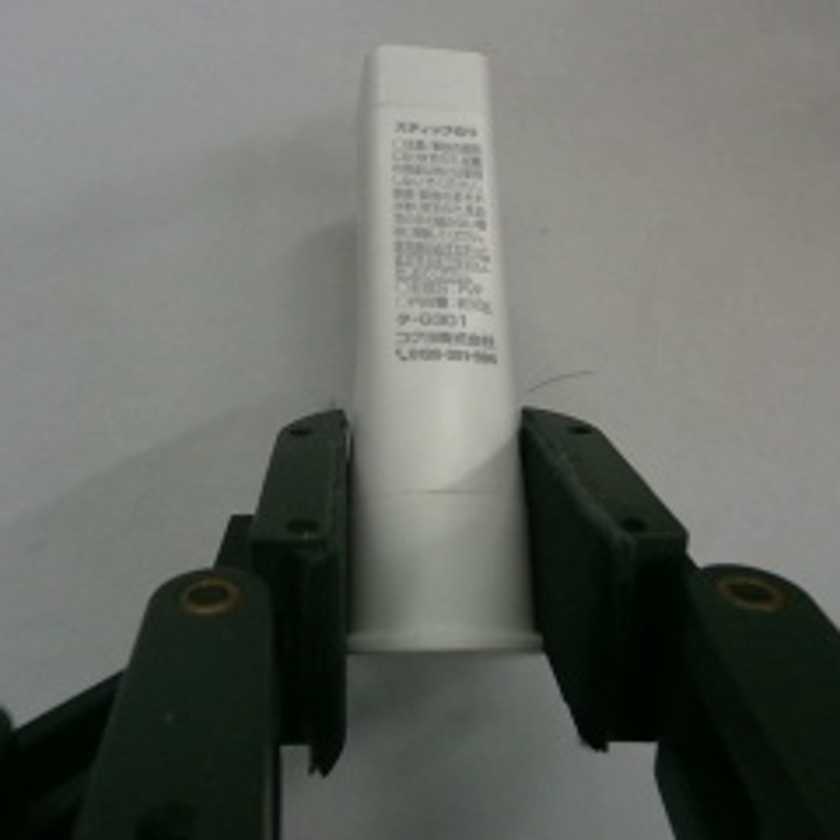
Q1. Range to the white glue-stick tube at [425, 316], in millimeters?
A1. Approximately 87mm

